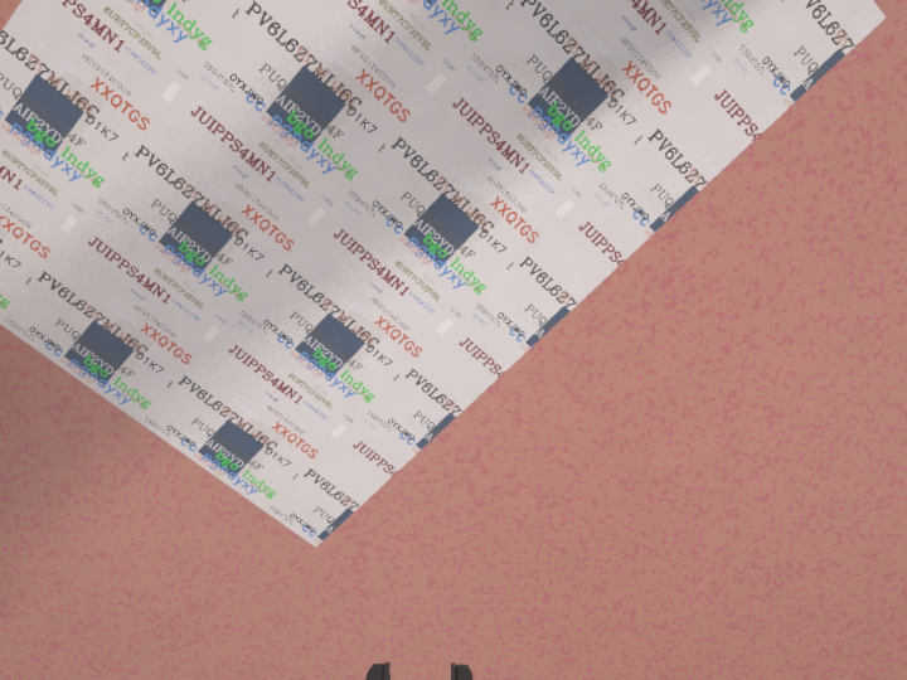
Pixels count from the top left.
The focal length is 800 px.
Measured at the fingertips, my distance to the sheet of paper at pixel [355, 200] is 19.2 cm.
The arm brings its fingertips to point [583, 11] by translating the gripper 4.6 cm right, 9.3 cm up and 18.9 cm forward.
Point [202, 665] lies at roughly 37.8 cm from the camera.
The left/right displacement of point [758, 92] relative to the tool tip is 10.8 cm right.
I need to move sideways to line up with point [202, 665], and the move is 11.6 cm left.
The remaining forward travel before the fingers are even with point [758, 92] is 19.0 cm.
